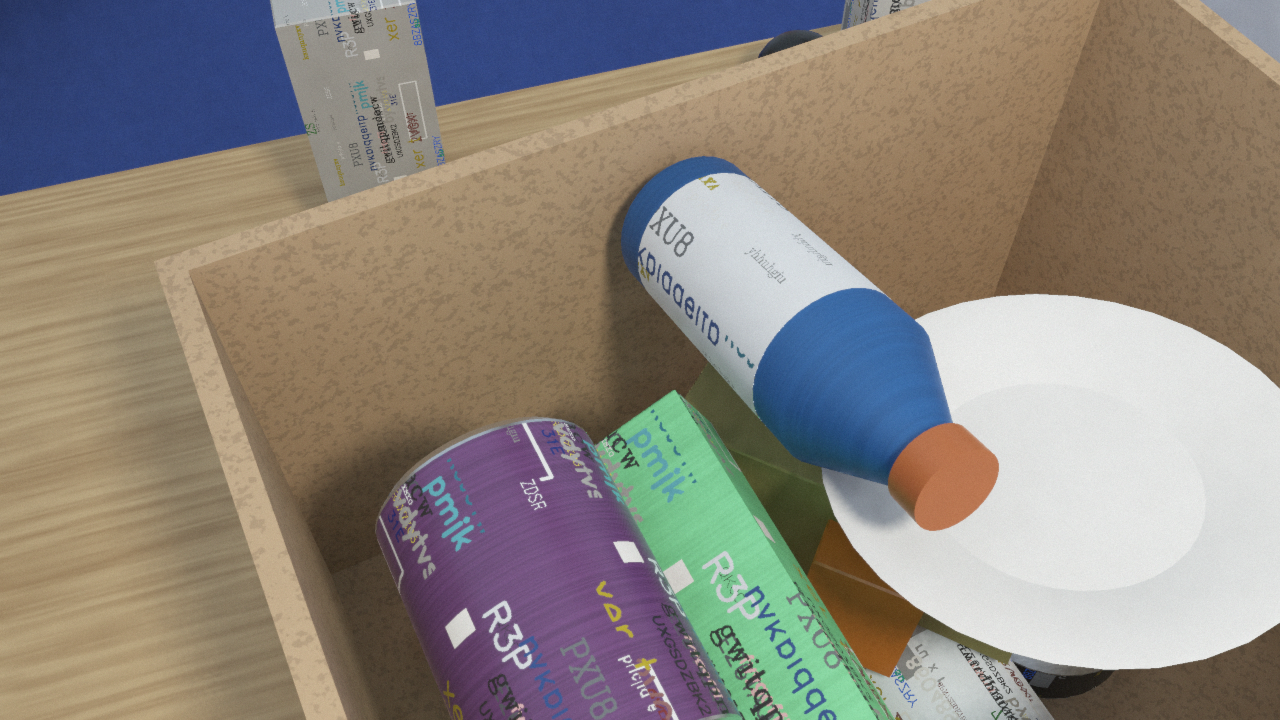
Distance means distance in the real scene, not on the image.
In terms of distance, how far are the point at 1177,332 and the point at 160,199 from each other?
0.57m

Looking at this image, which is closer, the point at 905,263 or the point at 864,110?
the point at 864,110

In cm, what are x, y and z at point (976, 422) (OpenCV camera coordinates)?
(12.0, 2.2, 42.3)

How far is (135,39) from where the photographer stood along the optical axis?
6.782 feet

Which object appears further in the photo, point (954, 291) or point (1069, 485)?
point (954, 291)

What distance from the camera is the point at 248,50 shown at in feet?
6.72

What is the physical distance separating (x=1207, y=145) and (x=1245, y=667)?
233mm

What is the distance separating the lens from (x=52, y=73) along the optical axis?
2.01 m

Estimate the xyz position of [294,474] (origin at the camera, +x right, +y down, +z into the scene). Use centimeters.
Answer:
(-14.3, 4.7, 49.0)

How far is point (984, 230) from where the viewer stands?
0.60 meters

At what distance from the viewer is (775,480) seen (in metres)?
0.44

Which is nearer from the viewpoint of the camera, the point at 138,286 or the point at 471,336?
the point at 471,336

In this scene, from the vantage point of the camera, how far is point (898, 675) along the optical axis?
1.501 feet

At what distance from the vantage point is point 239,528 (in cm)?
57.7

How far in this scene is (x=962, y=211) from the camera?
0.58 meters

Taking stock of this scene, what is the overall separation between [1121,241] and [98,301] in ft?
1.77

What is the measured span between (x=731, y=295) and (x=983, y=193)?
0.23 m
